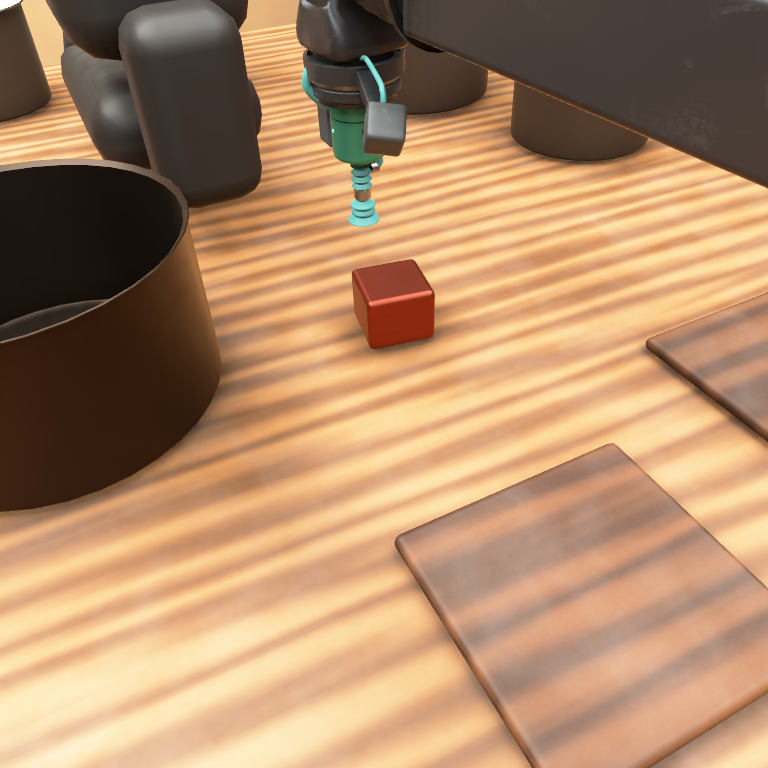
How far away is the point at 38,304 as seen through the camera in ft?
2.159

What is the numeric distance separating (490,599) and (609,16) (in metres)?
0.302

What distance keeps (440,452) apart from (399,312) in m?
0.135

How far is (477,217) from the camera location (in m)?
0.778

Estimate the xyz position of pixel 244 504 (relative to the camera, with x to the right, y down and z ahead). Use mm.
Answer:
(-97, 84, 482)

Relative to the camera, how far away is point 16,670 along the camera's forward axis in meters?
0.398

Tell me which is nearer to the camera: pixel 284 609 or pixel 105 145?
pixel 284 609

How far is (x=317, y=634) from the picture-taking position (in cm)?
40.7

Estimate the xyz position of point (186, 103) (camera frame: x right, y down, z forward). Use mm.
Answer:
(-177, -252, 624)

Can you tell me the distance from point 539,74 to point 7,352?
32.3cm

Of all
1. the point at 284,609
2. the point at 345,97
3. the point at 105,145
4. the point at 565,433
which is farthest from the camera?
the point at 105,145

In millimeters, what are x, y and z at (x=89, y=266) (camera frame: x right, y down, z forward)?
(-274, -109, 648)

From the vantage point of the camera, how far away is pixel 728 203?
2.561ft

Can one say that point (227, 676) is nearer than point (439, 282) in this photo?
Yes

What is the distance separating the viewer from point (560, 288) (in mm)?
667

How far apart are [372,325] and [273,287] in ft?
0.487

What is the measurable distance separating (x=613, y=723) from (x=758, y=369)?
0.324 metres

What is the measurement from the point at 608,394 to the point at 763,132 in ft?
1.096

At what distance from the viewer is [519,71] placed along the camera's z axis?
0.316 m

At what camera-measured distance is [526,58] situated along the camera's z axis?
1.017ft

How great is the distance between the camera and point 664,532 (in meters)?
0.438

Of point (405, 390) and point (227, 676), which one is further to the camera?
point (405, 390)

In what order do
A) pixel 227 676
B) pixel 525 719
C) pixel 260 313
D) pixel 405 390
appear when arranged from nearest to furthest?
pixel 525 719, pixel 227 676, pixel 405 390, pixel 260 313
